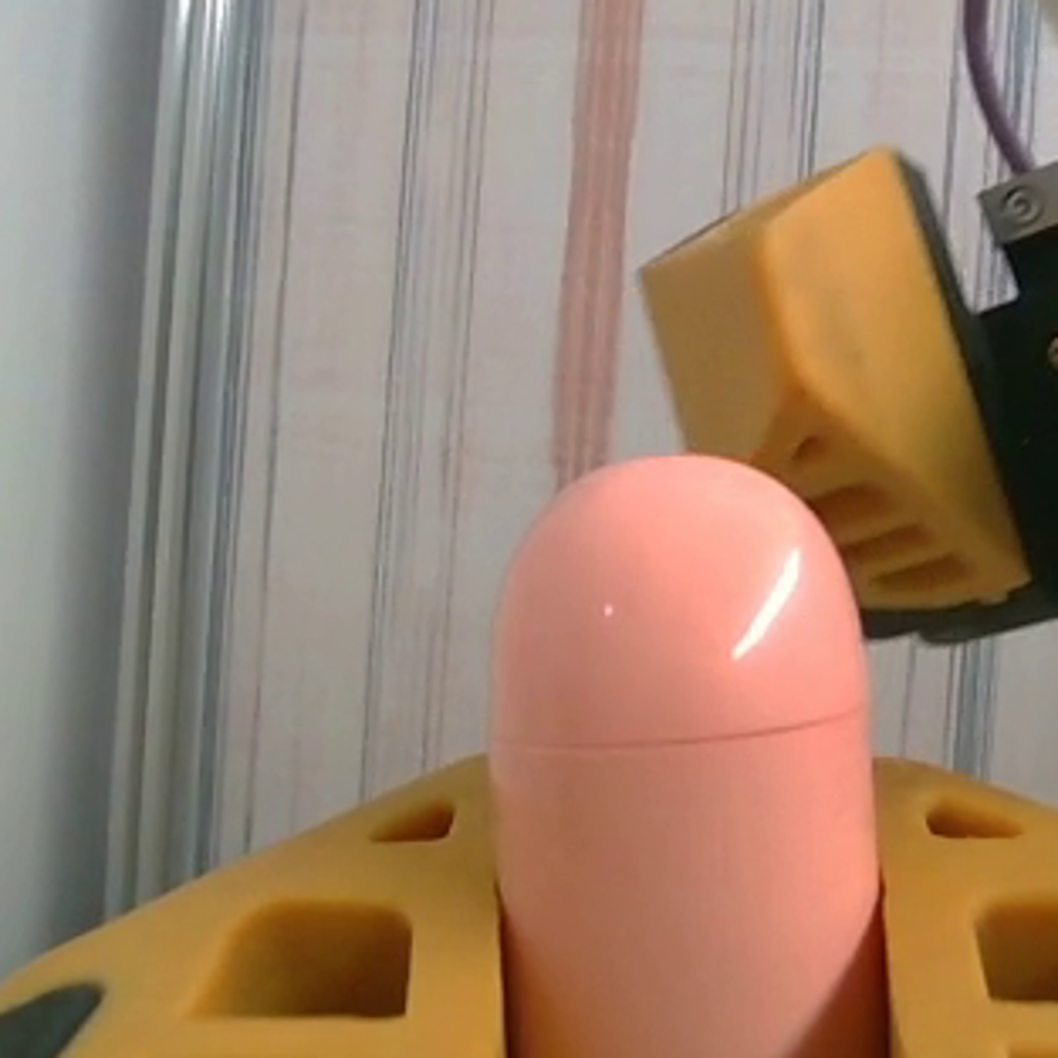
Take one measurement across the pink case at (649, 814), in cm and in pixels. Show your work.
Actual size ≈ 2.1 cm
Endpoints: (497, 823), (872, 801)
Apparent size = sqrt((872 - 497)^2 + (823 - 801)^2) = 376 px
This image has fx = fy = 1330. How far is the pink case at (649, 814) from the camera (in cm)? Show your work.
Depth = focal length * actual size / apparent size = 1330 * 2.1 / 376 = 7.4 cm
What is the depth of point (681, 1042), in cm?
6.8
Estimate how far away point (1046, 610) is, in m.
0.172
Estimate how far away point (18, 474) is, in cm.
77.2
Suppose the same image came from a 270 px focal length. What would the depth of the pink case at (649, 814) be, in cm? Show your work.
Depth = focal length * actual size / apparent size = 270 * 2.1 / 376 = 1.5 cm
